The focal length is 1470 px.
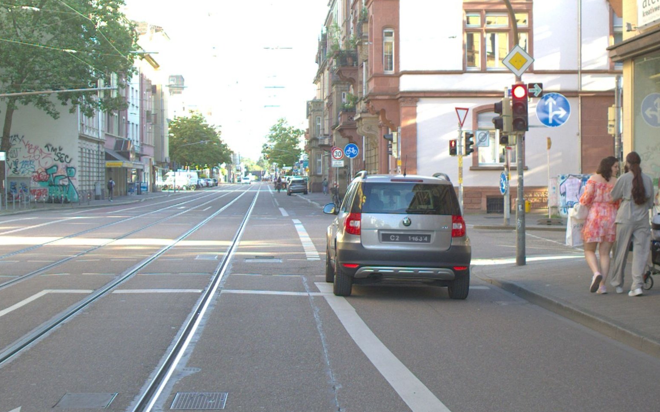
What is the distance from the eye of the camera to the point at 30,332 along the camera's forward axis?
13675mm

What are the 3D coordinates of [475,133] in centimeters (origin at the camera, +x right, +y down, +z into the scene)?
(520, -258, 5271)

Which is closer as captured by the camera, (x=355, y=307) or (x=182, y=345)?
(x=182, y=345)

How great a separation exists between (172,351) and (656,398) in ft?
13.7

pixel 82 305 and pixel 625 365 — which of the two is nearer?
pixel 625 365

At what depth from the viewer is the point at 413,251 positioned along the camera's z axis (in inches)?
737

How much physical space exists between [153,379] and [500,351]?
3.93 m

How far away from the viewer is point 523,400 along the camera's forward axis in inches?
406

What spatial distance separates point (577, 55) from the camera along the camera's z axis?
58.3 meters

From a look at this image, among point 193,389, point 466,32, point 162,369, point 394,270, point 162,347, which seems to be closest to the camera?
point 193,389

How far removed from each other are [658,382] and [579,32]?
1884 inches

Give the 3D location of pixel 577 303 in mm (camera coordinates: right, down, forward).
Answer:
(3050, 1198, 18128)

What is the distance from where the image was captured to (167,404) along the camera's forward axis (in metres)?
9.50

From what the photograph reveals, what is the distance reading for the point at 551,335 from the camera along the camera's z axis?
15.4m

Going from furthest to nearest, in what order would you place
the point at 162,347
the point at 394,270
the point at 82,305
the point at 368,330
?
the point at 394,270
the point at 82,305
the point at 368,330
the point at 162,347

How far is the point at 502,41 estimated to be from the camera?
58.5m

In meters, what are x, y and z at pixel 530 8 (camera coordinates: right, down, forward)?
(7.96, -7.78, 58.30)

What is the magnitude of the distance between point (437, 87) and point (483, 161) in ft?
11.3

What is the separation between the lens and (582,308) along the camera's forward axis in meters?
17.6

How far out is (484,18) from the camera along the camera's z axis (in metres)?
58.3

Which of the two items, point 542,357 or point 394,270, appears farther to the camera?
point 394,270

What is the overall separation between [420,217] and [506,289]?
12.0 feet

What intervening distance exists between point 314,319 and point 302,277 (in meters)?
7.23
